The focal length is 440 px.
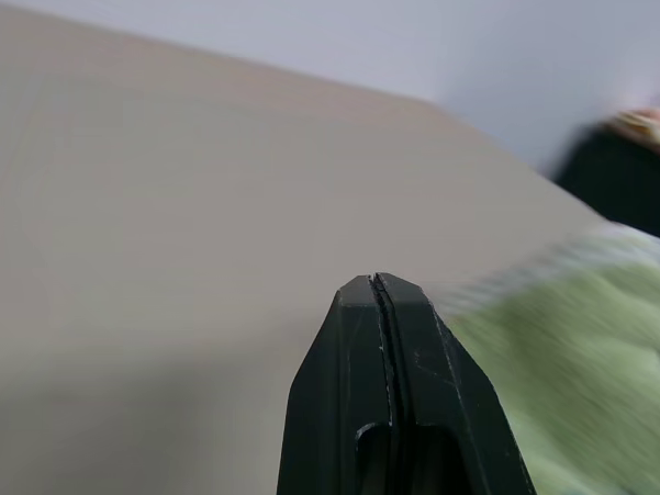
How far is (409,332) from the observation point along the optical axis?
0.071 metres

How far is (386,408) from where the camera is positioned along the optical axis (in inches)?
2.37

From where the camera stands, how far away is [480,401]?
62mm

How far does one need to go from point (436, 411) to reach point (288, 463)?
0.021 metres

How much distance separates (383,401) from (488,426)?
1.5 cm

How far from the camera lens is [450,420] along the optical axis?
0.058 metres

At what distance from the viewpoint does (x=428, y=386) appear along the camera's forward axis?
6.2cm

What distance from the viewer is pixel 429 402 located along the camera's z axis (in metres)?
0.060

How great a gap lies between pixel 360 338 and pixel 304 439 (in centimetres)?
1.8

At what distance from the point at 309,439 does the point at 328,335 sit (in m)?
0.020

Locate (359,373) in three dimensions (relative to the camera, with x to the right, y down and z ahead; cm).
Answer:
(0.4, 1.9, 6.4)

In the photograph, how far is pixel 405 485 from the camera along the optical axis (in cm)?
6.2

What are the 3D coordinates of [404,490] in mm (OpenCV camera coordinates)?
(11, 36, 63)

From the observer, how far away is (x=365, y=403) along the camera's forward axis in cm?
6.0

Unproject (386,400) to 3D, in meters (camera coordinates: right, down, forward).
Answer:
(0.008, 0.022, 0.061)

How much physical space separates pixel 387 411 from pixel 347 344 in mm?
13

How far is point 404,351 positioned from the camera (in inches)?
2.64
